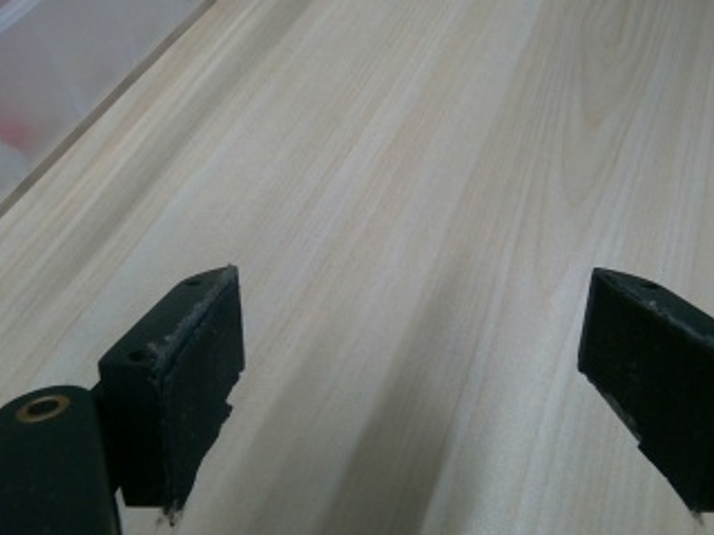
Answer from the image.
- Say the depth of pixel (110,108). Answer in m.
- around 0.163 m
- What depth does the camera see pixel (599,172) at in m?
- around 0.179 m
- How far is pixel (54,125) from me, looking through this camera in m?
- around 0.138 m
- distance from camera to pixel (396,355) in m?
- around 0.140 m
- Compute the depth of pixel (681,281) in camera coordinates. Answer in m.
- around 0.164 m
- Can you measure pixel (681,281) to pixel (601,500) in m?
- around 0.082 m
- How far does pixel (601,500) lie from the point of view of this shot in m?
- around 0.130 m
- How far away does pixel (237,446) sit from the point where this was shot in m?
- around 0.125 m
